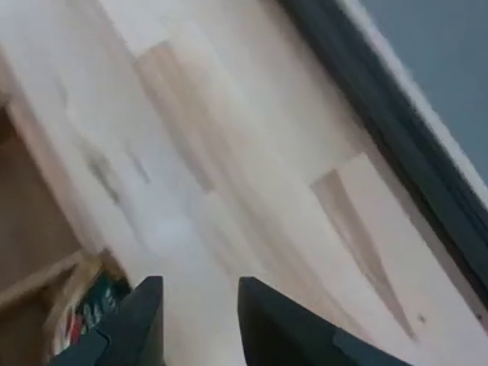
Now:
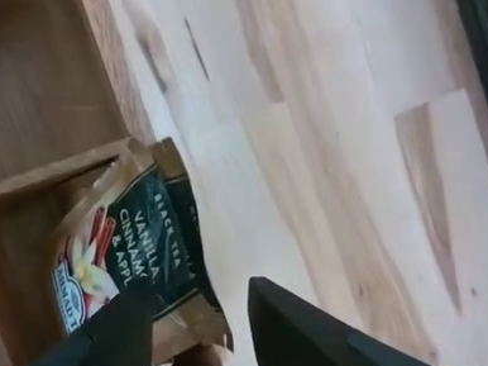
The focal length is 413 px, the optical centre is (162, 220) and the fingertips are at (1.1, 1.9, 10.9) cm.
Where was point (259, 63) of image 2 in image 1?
[189, 163]
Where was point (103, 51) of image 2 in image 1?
[53, 188]
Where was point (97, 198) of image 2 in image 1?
[67, 301]
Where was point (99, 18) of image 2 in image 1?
[48, 163]
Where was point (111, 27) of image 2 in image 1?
[58, 166]
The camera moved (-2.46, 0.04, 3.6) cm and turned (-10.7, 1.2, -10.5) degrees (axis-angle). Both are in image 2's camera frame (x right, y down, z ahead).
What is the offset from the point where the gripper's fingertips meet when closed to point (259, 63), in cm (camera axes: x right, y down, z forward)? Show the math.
Match in image 1: (189, 163)
Lens distortion: small
Corrected for the turn = (189, 163) rotated by (10.7, -1.2, 10.5) degrees = (199, 87)
Shift in x = 199 - 259 = -60 px
Pixels from centre = 199 - 162 = 37 px
Depth = (focal length * move right - pixels from centre * move ahead) / shift = (413 * (-2.46) - 37 * 3.6) / (-60) = (-1015.98 - 133.2) / (-60) = -1149.18 / (-60) = 19.2 cm
Right of the camera = (x - centre x) * depth / focal length = (259 - 162) * 19.2 / 413 = 4.5 cm
Down from the camera = (y - centre y) * depth / focal length = (63 - 220) * 19.2 / 413 = -7.3 cm
From the fingertips = (right, down, depth) - fingertips = (4.5, -7.3, 19.2) - (1.1, 1.9, 10.9) = (3.4, -9.2, 8.3) cm
Between the fingers? no
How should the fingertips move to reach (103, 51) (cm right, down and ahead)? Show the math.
Match in image 1: (53, 188)
Lens distortion: small
Corrected for the turn = (53, 188) rotated by (10.7, -1.2, 10.5) degrees = (55, 87)
Shift in x = 55 - 103 = -48 px
Pixels from centre = 55 - 162 = -107 px
Depth = (focal length * move right - pixels from centre * move ahead) / shift = (413 * (-2.46) - (-107) * 3.6) / (-48) = (-1015.98 - (-385.2)) / (-48) = -630.78 / (-48) = 13.1 cm
Right of the camera = (x - centre x) * depth / focal length = (103 - 162) * 13.1 / 413 = -1.9 cm
Down from the camera = (y - centre y) * depth / focal length = (51 - 220) * 13.1 / 413 = -5.4 cm
From the fingertips = (right, down, depth) - fingertips = (-1.9, -5.4, 13.1) - (1.1, 1.9, 10.9) = (-3.0, -7.3, 2.2) cm
Between the fingers? no
